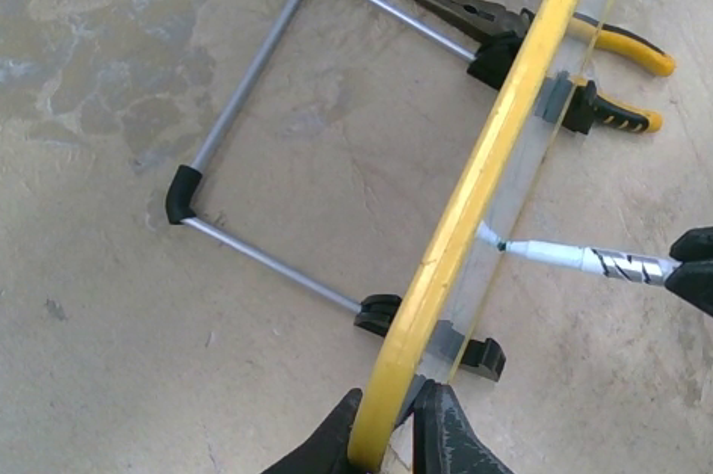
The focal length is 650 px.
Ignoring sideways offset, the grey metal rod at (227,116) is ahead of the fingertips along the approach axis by 18.5 cm.
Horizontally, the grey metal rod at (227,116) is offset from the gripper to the left.
